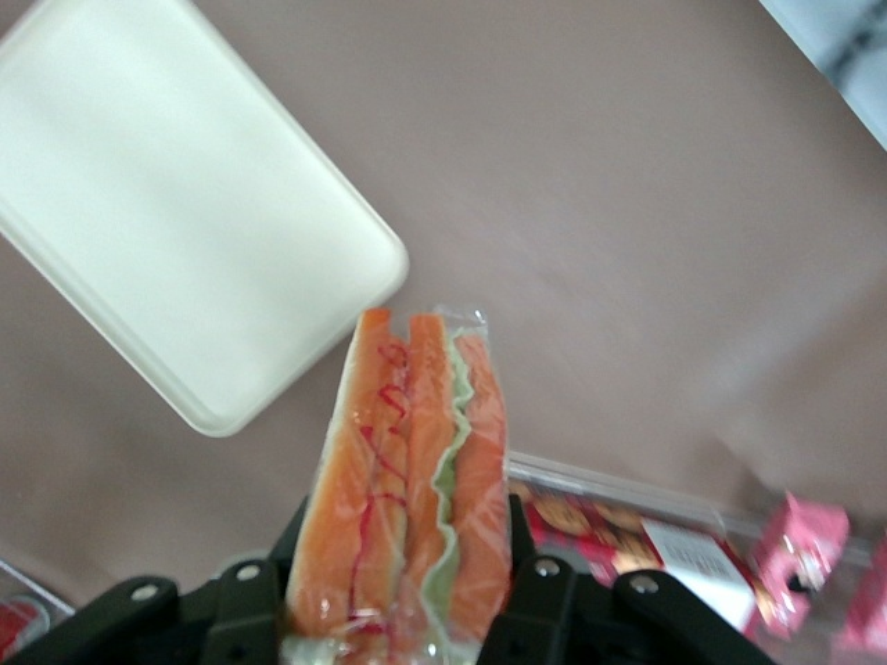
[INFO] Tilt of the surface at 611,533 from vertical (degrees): 2
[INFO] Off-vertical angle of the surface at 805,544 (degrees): 87
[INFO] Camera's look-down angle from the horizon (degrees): 82
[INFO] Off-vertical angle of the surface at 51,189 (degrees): 90
